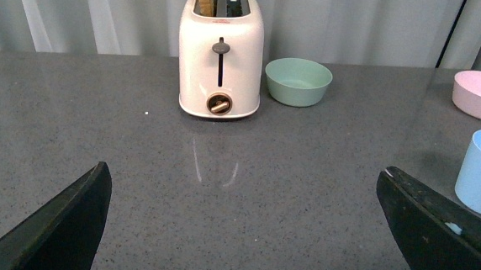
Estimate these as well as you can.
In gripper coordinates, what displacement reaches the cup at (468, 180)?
Right 303 mm / down 210 mm / forward 225 mm

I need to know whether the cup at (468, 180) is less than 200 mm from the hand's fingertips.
No

